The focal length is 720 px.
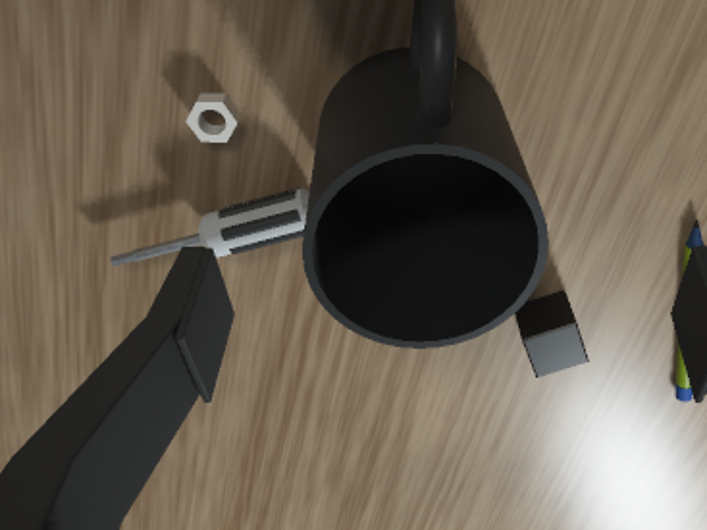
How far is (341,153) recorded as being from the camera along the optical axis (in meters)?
0.216

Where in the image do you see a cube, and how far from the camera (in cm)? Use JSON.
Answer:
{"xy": [549, 334], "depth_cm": 31.0}

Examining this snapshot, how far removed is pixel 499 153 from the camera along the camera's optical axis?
0.677 feet

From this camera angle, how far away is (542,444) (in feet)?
1.274

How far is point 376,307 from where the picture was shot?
0.815 feet

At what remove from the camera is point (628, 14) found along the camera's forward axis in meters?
0.254

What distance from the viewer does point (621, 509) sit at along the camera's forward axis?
0.422 metres

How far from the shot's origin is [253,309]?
337 mm

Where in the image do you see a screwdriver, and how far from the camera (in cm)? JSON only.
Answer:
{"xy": [237, 228], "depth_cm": 29.0}

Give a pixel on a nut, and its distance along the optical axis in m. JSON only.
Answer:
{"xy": [207, 128], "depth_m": 0.281}

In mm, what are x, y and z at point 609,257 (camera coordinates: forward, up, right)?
(317, 3, 116)

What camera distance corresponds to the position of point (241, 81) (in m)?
0.275

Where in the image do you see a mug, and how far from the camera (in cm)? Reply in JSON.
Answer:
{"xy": [420, 214], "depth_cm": 30.2}
